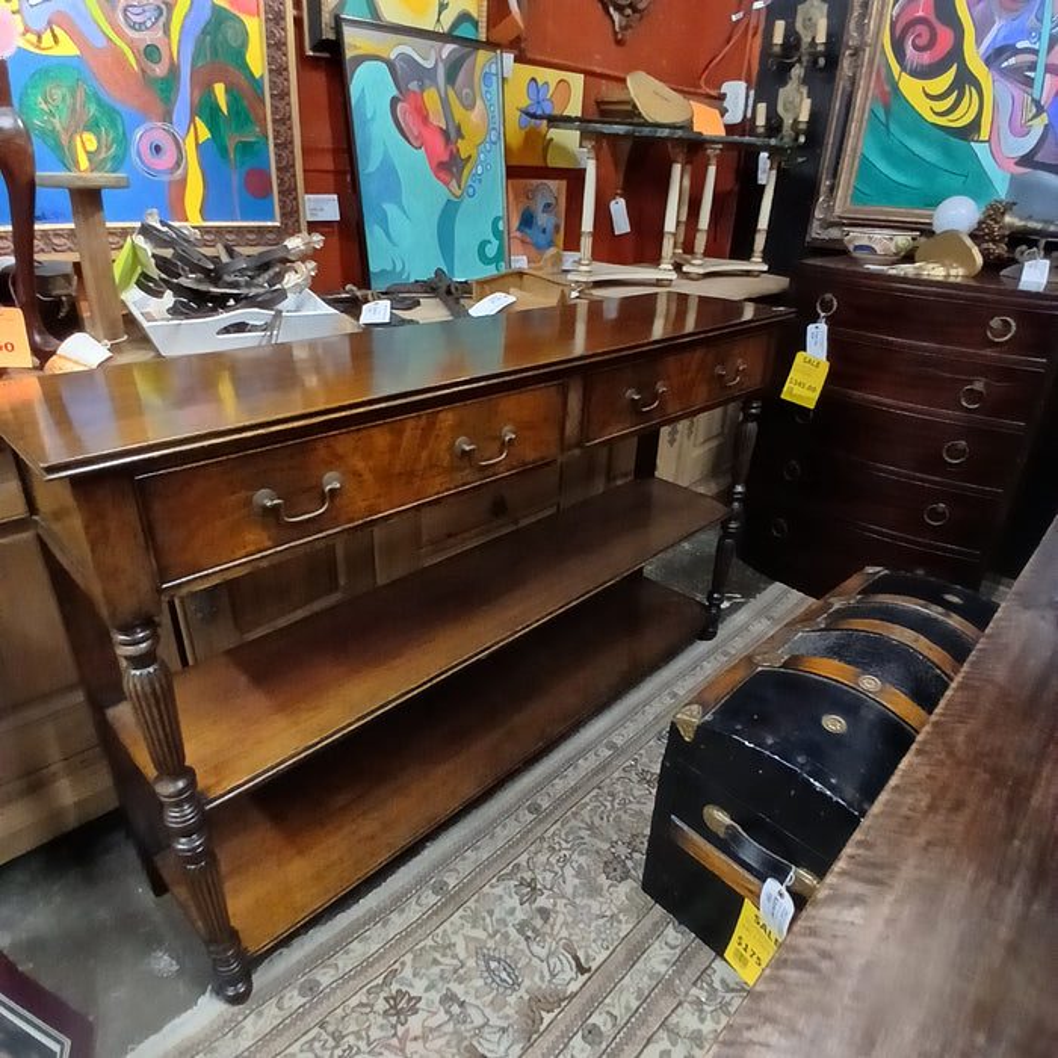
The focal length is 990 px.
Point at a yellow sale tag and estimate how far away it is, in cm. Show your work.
Position in the image: (750, 945)
Opposite edges: (748, 983), (751, 904)
Apparent size = √((751 - 748)² + (983 - 904)²) = 79 px
True size ≈ 10.0 cm
Depth = focal length · true size / apparent size = 990 · 10.0 / 79 = 125.3 cm
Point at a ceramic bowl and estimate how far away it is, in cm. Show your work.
Position in the image: (878, 245)
Opposite edges: (845, 244), (913, 245)
Apparent size = √((913 - 845)² + (245 - 244)²) = 68 px
True size ≈ 14.0 cm
Depth = focal length · true size / apparent size = 990 · 14.0 / 68 = 203.8 cm
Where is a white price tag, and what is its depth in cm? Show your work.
Position in the image: (776, 907)
Opposite edges: (771, 878), (782, 939)
Apparent size = √((782 - 771)² + (939 - 878)²) = 62 px
True size ≈ 7.4 cm
Depth = focal length · true size / apparent size = 990 · 7.4 / 62 = 118.2 cm
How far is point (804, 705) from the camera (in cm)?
121.0
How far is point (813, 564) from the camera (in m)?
2.147
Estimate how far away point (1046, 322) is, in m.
1.702
